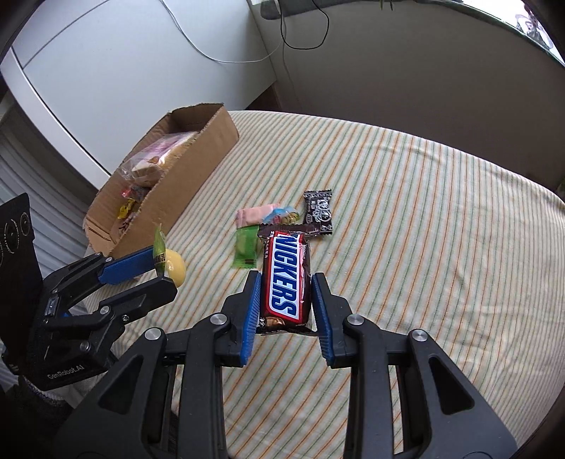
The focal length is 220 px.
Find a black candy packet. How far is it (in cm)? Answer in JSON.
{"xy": [318, 212], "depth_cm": 20.1}
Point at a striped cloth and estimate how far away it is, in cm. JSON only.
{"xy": [444, 243], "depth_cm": 16.0}
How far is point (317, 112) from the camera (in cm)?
70.8
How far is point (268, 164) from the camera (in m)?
0.263
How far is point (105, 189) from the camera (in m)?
0.275
